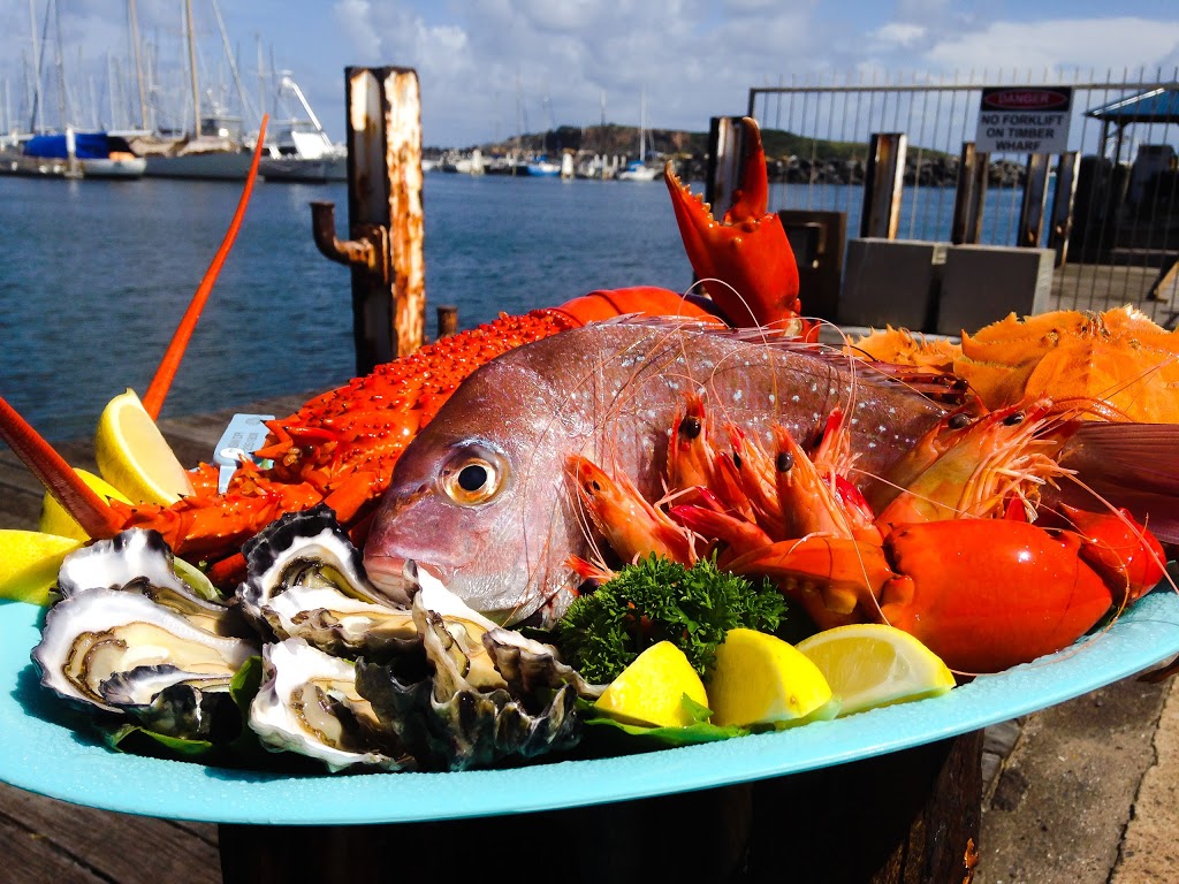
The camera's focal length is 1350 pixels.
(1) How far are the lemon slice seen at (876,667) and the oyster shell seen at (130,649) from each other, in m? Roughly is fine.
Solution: 0.27 m.
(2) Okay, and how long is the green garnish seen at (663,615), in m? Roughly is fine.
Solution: 0.08 m.
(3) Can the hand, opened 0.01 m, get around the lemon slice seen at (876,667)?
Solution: No.
